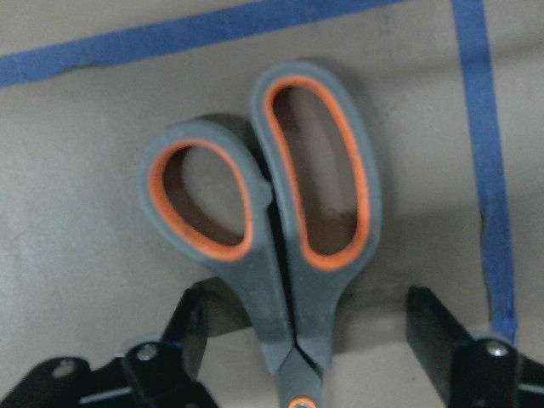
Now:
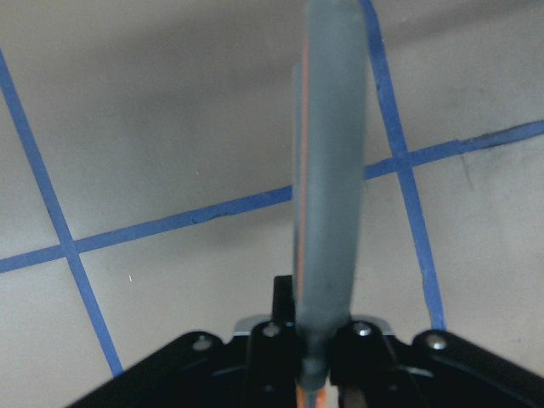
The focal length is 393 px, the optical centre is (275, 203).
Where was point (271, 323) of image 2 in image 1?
on the gripper
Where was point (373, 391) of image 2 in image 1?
on the gripper
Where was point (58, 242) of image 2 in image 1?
out of view
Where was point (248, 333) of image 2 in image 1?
on the gripper
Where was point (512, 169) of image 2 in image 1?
out of view
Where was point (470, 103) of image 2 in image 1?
out of view
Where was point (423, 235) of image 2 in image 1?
[487, 118]
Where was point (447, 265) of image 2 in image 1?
[526, 179]
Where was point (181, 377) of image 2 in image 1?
on the gripper
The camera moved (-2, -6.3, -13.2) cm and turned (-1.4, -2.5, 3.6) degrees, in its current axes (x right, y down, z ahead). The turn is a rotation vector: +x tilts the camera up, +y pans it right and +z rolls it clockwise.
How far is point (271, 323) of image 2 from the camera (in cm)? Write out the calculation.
Same point in image 1: it moves with the camera, so can't triangulate
Depth ~ 11.6 cm
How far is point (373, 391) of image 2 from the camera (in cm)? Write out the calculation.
Same point in image 1: it moves with the camera, so can't triangulate
Depth ~ 8.6 cm
